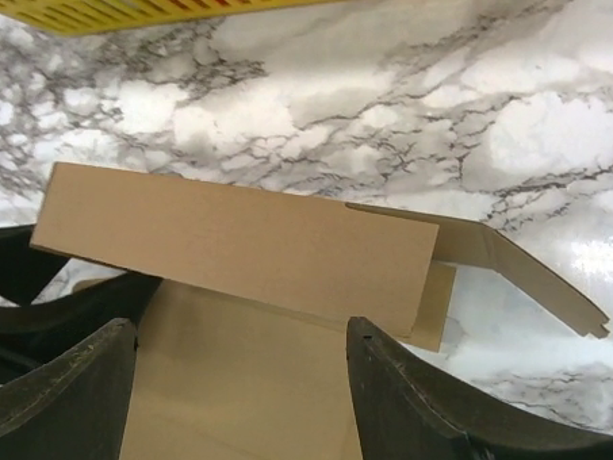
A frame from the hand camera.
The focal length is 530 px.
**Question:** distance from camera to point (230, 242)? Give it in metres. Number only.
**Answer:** 0.24

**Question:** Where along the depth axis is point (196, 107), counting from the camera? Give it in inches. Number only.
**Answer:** 15

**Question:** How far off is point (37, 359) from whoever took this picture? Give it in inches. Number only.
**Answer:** 10

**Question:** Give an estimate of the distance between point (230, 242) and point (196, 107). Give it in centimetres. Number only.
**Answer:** 17

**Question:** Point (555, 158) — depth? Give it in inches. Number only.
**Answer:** 11

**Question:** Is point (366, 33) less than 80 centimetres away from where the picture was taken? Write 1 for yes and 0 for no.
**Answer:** 1

